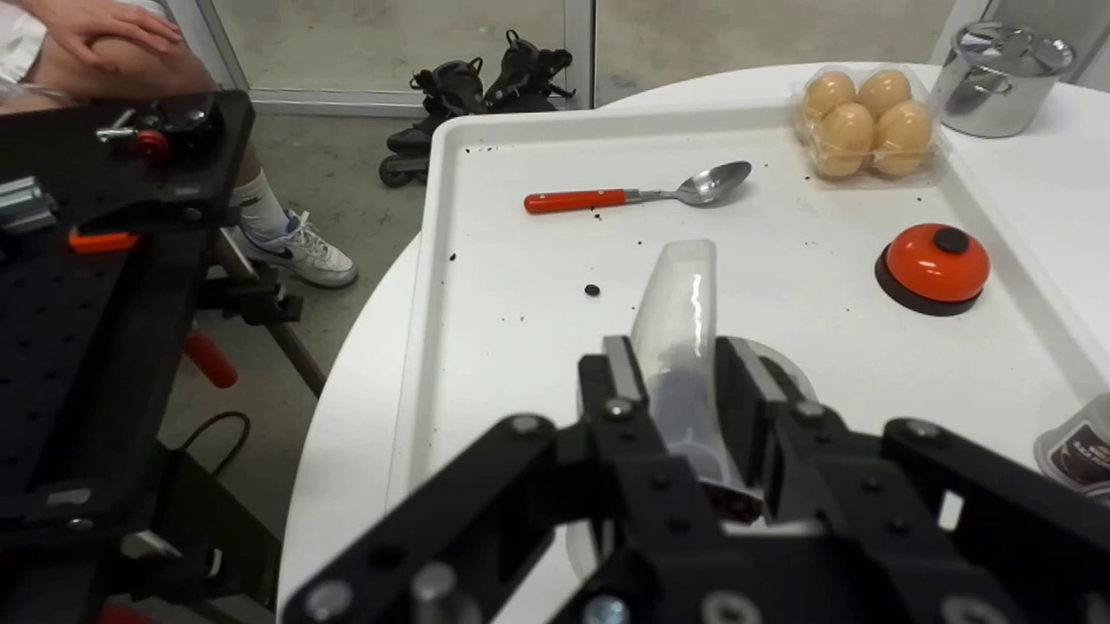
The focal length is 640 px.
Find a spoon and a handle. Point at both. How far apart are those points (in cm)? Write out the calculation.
Spoon: at (707, 187), depth ≈ 53.3 cm
Handle: at (545, 202), depth ≈ 53.9 cm
Offset across the image ≈ 13.6 cm
Depth offset = 53.9 - 53.3 = 0.6 cm
Distance = √(offset across the image² + depth offset²) = √(13.6² + 0.6²) = 13.6 cm
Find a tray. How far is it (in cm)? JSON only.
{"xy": [992, 371], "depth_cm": 42.7}
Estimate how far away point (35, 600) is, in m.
0.282
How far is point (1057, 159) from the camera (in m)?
0.569
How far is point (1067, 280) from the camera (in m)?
0.482
